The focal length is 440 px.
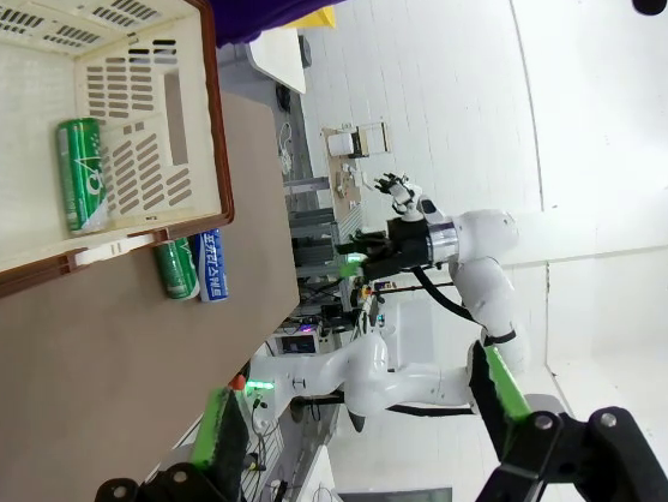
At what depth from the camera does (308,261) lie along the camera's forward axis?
118.17 inches

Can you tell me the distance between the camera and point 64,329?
0.431m

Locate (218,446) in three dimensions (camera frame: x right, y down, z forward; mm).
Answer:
(-33, 57, 115)

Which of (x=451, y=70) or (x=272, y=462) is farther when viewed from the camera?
(x=451, y=70)

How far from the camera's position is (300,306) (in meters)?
2.990

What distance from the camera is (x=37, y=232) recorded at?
401 mm

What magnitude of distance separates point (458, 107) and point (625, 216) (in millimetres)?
2134

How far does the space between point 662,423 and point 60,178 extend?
4423 millimetres

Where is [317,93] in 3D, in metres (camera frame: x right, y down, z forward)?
(-0.176, -1.677, 4.429)

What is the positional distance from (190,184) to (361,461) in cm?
382.9

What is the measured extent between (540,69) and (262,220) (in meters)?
3.928

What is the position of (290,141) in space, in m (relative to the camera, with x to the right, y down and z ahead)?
(-0.432, -1.102, 4.269)

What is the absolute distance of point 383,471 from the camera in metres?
3.506

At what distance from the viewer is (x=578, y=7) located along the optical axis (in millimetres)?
3491

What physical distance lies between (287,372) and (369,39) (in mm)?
3938

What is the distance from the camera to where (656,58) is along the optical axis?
3.371 meters

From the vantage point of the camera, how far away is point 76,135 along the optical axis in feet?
1.384

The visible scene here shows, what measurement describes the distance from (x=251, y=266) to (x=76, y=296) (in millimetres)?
550

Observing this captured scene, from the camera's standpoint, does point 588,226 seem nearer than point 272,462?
No

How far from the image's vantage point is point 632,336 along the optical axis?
411.6 centimetres

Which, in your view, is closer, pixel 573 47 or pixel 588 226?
pixel 573 47
